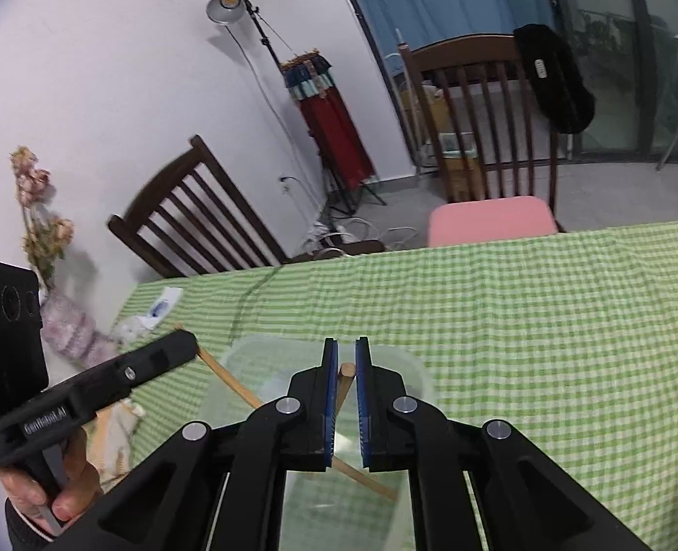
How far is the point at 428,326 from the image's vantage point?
13.21 inches

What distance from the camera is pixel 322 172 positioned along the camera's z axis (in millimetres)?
1652

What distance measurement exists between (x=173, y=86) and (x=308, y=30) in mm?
696

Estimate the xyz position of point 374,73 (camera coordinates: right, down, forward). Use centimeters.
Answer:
(17.5, -102.7, 129.0)

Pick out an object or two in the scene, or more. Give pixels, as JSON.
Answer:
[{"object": "container", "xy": [408, 362]}]

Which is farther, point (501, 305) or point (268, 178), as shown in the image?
point (268, 178)

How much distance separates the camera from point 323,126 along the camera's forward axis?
1.310 meters

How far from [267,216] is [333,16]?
3.444ft

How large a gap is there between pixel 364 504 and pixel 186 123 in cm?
123.7

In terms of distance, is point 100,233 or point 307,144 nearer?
point 100,233

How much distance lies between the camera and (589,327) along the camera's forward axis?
0.239 m

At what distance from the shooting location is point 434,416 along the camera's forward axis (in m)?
0.071

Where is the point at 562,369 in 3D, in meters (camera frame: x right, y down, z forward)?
(0.223, 0.096, 0.232)

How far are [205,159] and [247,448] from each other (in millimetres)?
934

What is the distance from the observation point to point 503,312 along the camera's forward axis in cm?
30.3

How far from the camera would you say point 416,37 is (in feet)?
6.278

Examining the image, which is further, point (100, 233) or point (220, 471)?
point (100, 233)

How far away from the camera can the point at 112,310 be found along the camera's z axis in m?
0.692
